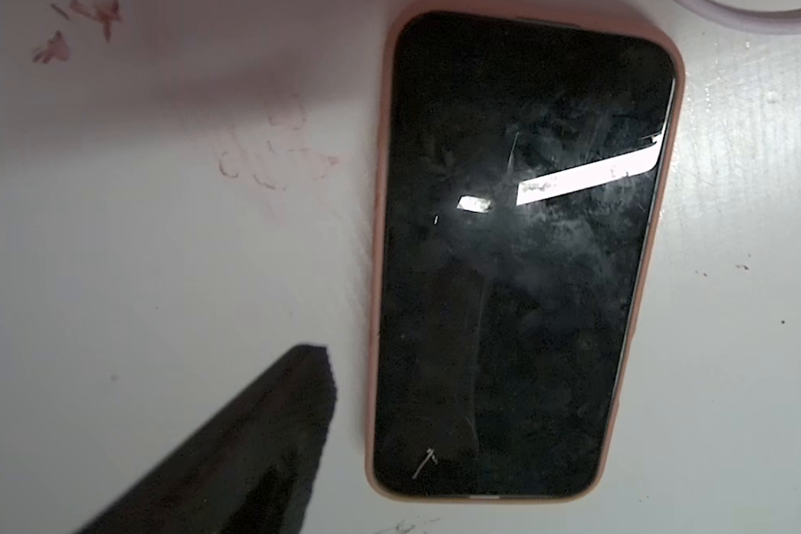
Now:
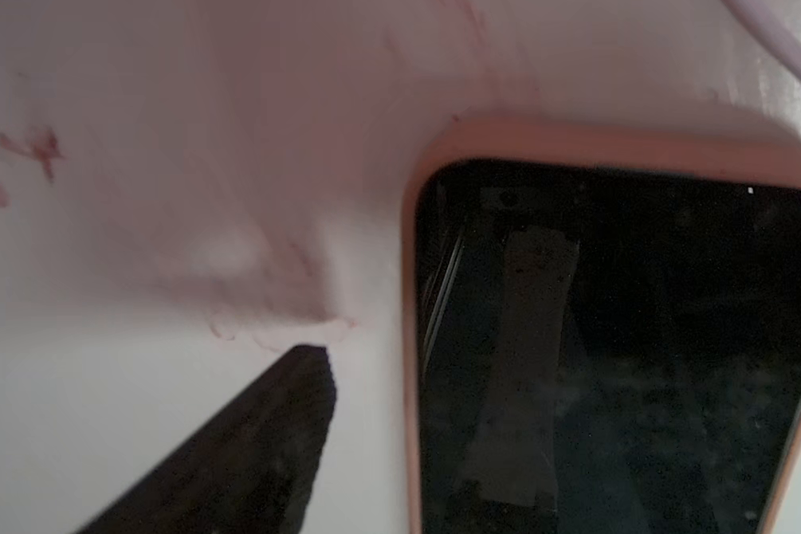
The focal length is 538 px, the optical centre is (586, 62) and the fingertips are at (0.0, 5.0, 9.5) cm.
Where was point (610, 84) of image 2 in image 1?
out of view
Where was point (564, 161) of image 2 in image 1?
[495, 15]
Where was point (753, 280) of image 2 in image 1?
[616, 106]
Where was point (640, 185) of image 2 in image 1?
[544, 33]
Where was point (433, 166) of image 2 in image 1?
[408, 17]
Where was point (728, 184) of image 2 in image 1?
[601, 34]
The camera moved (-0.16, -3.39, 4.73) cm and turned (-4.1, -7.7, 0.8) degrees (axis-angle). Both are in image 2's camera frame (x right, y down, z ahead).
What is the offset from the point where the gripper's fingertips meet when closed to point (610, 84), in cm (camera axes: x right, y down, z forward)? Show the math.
Same point in image 1: out of view, so can't triangulate
Estimated depth: about 9.0 cm
Right of the camera = (x - centre x) * depth / focal length = (610 - 586) * 9.0 / 538 = 0.4 cm
Down from the camera = (y - centre y) * depth / focal length = (84 - 62) * 9.0 / 538 = 0.4 cm
From the fingertips = (right, down, depth) - fingertips = (0.4, 0.4, 9.0) - (0.0, 5.0, 9.5) = (0.4, -4.6, -0.5) cm
Between the fingers? no
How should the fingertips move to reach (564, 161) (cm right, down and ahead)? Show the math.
Same point in image 1: (495, 15)
Lens distortion: small
Without the rotation = (495, 15) rotated by (4.1, 7.7, -0.8) degrees = (567, -22)
Disparity in y = -22 - 161 = -183 px
Pixels from centre = -22 - 62 = -84 px
Depth = (focal length * move down - pixels from centre * move ahead) / disparity = (538 * (-3.39) - (-84) * 4.73) / (-183) = (-1823.82 - (-397.32)) / (-183) = -1426.5 / (-183) = 7.8 cm
Right of the camera = (x - centre x) * depth / focal length = (564 - 586) * 7.8 / 538 = -0.3 cm
Down from the camera = (y - centre y) * depth / focal length = (161 - 62) * 7.8 / 538 = 1.4 cm
From the fingertips = (right, down, depth) - fingertips = (-0.3, 1.4, 7.8) - (0.0, 5.0, 9.5) = (-0.3, -3.6, -1.7) cm
Between the fingers? no
